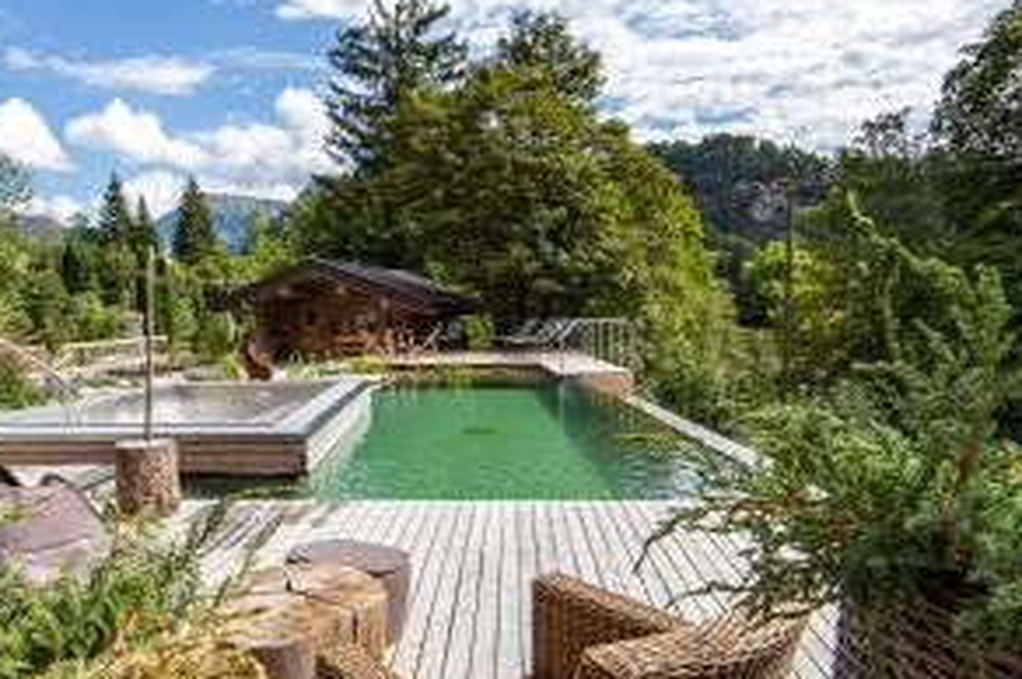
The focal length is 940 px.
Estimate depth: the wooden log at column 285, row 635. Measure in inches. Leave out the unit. 108
